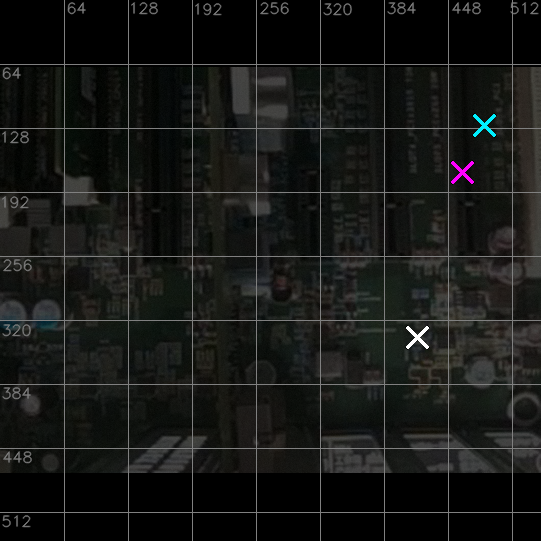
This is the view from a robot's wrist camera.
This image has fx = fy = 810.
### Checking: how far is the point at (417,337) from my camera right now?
around 8.5 inches

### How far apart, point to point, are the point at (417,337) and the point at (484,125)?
around 2.4 inches

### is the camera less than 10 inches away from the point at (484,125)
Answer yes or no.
yes

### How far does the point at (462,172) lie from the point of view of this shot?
around 8.5 inches

